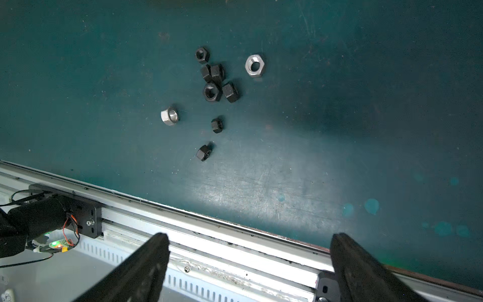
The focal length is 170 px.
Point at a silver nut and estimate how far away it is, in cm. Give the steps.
Position in the image: (255, 72)
Endpoints: (250, 56), (260, 76)
Size in pixels = sqrt((260 - 250)^2 + (76 - 56)^2) = 22 px
Real size ≈ 2.9 cm
Depth = focal length * real size / size in pixels = 170 * 2.9 / 22 = 22.4 cm
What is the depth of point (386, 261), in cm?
21.7
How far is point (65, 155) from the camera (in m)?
0.347
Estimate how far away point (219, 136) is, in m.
0.259
